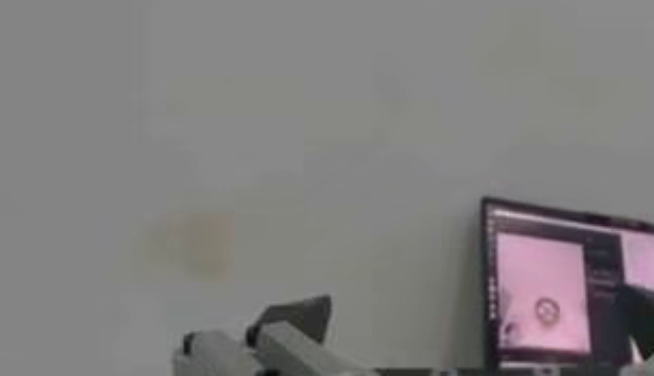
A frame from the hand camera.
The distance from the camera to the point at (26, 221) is 25.6 in.
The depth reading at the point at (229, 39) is 27.5 in.
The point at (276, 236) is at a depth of 27.4 in.
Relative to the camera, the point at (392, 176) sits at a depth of 28.6 in.
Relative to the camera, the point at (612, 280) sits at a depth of 29.7 in.
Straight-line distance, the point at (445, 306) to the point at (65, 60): 16.9 in.
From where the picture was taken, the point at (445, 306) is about 28.8 in away.
